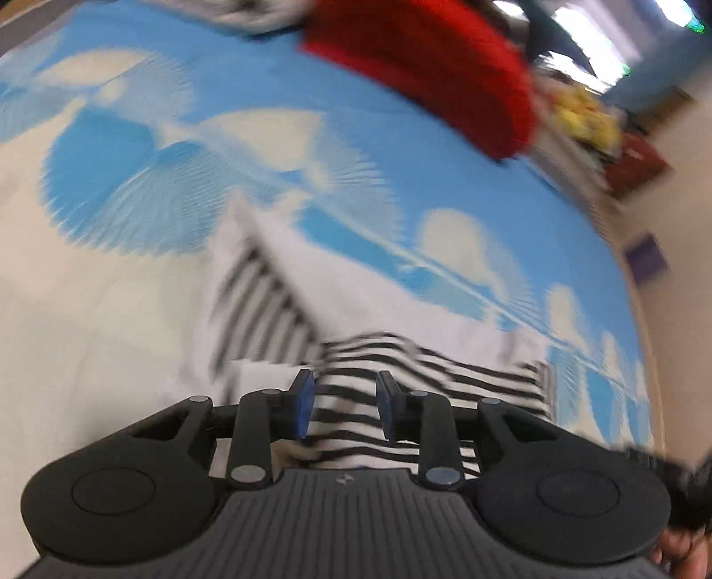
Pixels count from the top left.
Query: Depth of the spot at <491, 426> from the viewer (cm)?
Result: Approx. 7.8 cm
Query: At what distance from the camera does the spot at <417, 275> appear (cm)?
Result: Approx. 35.9 cm
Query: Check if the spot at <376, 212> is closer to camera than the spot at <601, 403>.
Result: Yes
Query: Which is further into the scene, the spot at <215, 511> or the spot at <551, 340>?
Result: The spot at <551, 340>
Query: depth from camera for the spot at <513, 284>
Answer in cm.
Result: Approx. 46.6 cm
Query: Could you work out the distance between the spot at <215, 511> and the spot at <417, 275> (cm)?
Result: Approx. 33.3 cm
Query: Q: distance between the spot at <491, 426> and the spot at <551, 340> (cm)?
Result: Approx. 48.5 cm
